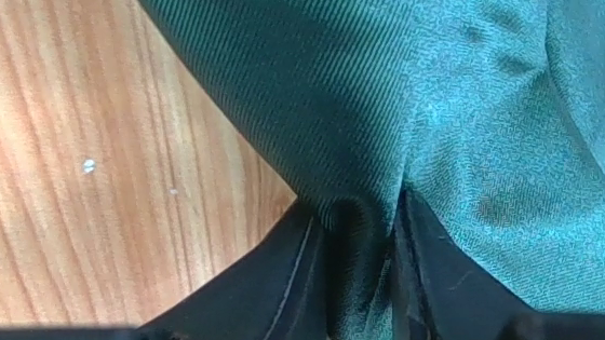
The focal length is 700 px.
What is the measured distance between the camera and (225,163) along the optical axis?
0.14 meters

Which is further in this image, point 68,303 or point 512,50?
point 512,50

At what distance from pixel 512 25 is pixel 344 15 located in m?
0.05

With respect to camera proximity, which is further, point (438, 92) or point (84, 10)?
point (438, 92)

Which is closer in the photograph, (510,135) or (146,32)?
(146,32)

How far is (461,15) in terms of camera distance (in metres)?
0.15

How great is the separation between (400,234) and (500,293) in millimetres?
27

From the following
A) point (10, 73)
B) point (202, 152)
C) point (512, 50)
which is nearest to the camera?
point (10, 73)

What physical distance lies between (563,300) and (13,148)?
0.492 feet

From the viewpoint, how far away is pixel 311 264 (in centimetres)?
10.6

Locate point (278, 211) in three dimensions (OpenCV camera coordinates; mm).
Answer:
(-5, 9, 151)

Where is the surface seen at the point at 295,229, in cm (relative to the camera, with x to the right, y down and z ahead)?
(-0.1, 1.0, 11.7)

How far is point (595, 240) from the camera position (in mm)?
190

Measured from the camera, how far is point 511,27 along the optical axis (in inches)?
6.18

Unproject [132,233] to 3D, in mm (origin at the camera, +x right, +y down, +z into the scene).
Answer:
(-32, 12, 138)

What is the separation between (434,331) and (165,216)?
0.256 feet

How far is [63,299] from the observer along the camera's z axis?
13.6 cm

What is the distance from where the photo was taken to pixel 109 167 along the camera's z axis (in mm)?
131

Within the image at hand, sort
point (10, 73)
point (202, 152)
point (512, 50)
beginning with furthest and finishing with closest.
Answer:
point (512, 50) → point (202, 152) → point (10, 73)

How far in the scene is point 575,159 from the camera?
0.586 ft

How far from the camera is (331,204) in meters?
0.13

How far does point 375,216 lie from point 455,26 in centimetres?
4.6

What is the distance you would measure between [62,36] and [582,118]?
13.1 centimetres
